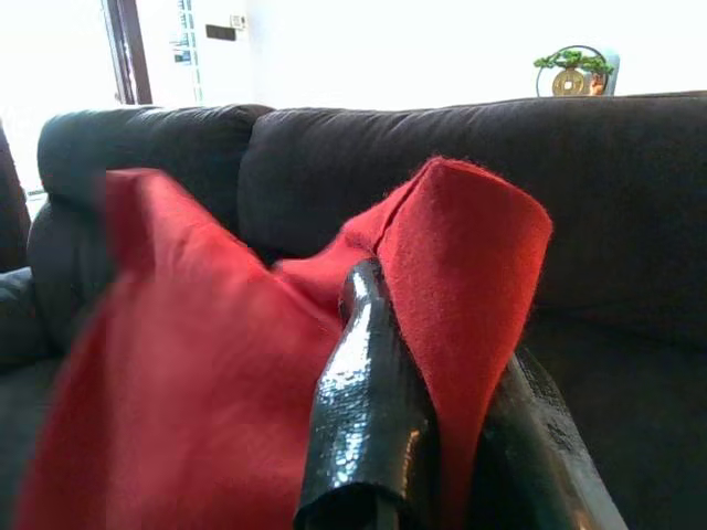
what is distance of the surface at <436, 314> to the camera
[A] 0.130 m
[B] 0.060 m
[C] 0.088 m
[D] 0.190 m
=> [B]
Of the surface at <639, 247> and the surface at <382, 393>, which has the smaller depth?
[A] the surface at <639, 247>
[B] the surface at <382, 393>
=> [B]
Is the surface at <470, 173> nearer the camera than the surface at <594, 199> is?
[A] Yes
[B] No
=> [A]
